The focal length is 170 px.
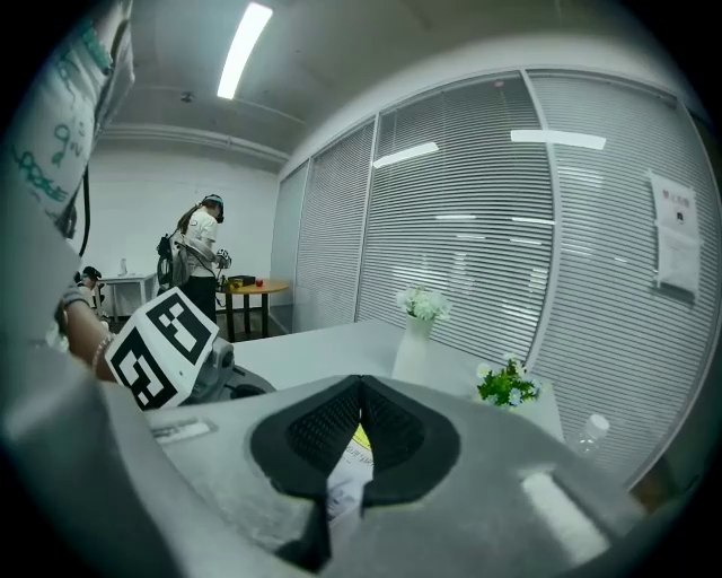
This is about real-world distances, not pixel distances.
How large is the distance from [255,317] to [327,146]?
8.920ft

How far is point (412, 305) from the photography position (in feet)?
1.369

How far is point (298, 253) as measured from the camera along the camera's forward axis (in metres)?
1.991

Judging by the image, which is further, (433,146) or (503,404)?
(433,146)

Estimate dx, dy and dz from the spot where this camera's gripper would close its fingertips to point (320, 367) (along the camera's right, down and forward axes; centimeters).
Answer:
(-13.8, 21.1, 42.7)

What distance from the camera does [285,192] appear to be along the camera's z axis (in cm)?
237.3

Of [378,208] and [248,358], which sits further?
[378,208]

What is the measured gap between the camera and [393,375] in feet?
1.533

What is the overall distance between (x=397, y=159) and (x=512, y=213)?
0.816 metres

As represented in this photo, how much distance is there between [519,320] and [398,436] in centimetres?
86.0

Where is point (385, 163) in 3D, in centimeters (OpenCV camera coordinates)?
(15.4, -91.7, 107.6)

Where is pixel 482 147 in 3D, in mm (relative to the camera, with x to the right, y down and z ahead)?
(626, -751, 638)

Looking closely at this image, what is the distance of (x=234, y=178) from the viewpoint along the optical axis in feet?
7.099

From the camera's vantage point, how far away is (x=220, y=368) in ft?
0.397

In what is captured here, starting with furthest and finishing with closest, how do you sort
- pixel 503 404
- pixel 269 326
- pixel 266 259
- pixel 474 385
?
pixel 266 259 → pixel 269 326 → pixel 474 385 → pixel 503 404

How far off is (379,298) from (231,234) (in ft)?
8.951

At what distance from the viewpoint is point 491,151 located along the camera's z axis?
61.2 centimetres

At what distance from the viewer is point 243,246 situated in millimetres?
2459

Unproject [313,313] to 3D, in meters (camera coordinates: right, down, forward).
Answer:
(-0.545, 0.262, 1.768)

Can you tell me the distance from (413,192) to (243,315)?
304.9 centimetres

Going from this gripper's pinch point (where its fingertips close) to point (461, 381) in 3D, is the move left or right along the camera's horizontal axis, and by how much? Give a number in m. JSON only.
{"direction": "right", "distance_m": 0.360}

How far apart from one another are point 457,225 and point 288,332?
2354 millimetres

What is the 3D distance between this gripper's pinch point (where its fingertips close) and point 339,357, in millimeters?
556

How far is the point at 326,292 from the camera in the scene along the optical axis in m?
1.580

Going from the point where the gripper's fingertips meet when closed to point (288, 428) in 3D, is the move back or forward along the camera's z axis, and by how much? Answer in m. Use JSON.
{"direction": "back", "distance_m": 0.057}

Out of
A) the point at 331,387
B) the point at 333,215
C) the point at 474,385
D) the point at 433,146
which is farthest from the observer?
the point at 333,215

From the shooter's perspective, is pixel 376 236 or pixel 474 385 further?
pixel 376 236
